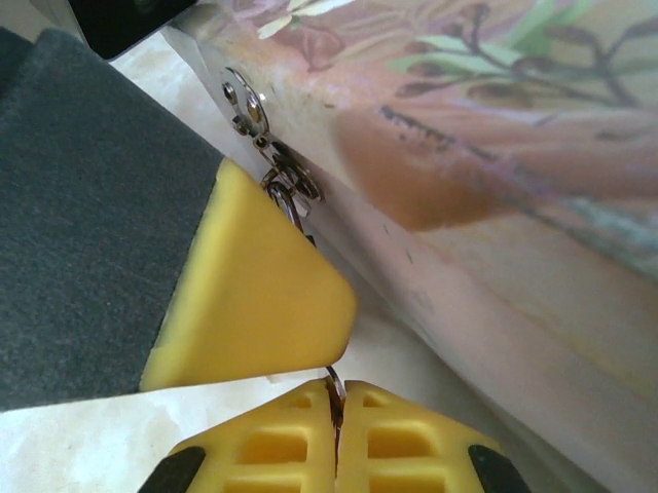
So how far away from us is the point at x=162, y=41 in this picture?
39.7 cm

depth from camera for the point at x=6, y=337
4.8 cm

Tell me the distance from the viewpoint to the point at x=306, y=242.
6.9 cm

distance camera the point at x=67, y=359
5.0 cm

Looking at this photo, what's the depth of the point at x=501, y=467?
5.8 cm

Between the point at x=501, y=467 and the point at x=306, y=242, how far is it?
4.5 cm

